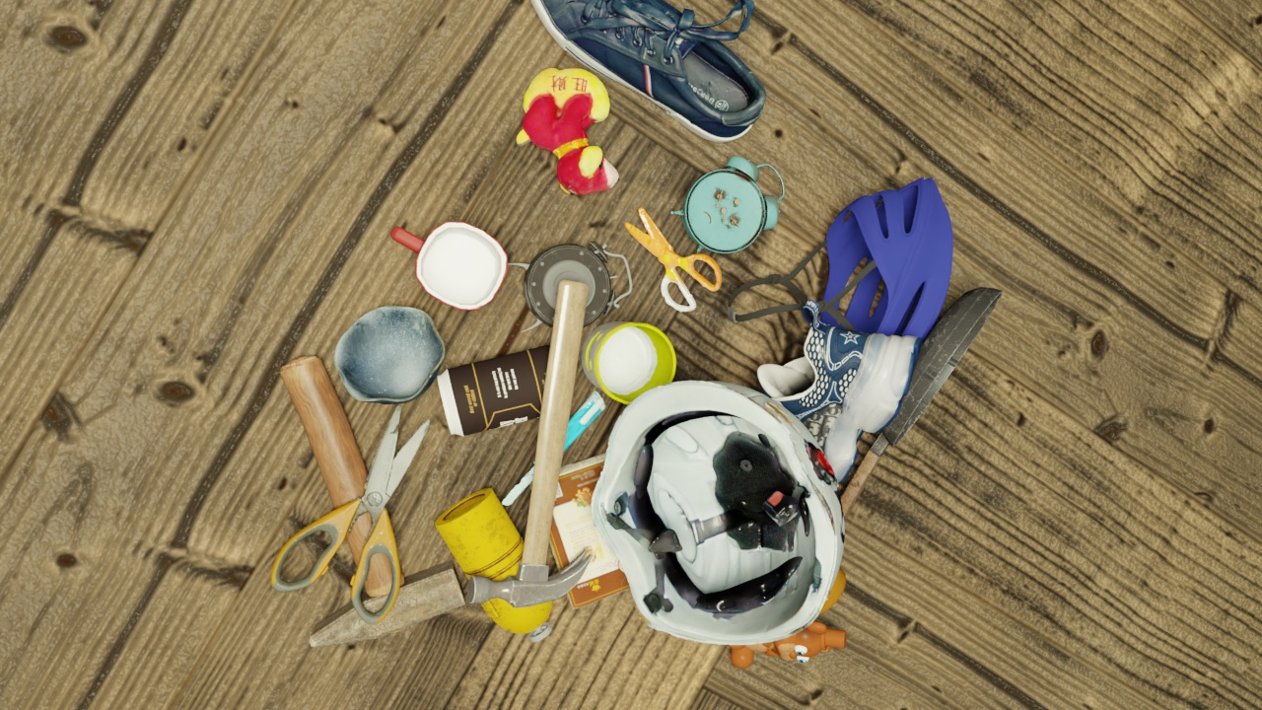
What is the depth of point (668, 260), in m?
0.980
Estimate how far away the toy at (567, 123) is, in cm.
93.9
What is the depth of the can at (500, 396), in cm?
93.9
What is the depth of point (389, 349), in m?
0.888
